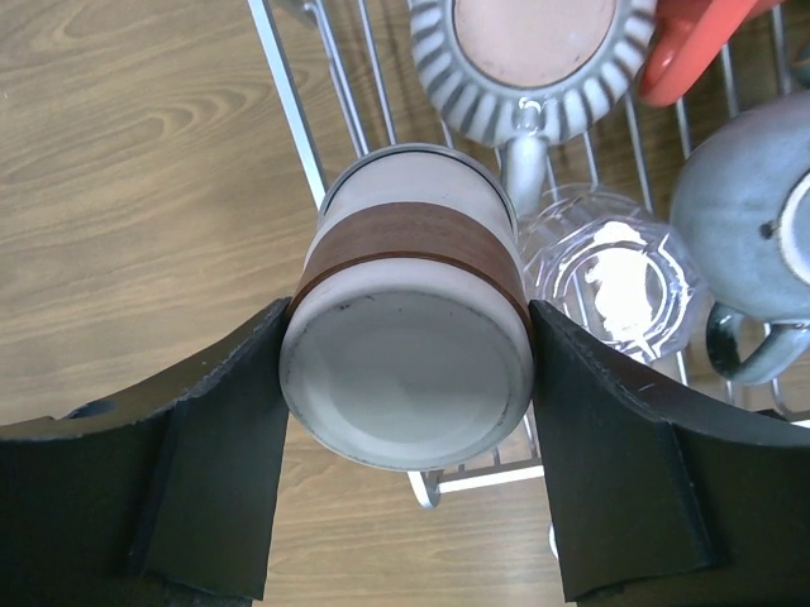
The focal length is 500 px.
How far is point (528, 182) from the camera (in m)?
0.215
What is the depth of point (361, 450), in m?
0.133
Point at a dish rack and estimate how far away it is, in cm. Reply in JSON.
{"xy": [434, 483], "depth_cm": 29.5}
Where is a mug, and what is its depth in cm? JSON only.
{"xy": [741, 201], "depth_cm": 18.5}
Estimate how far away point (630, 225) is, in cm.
18.4
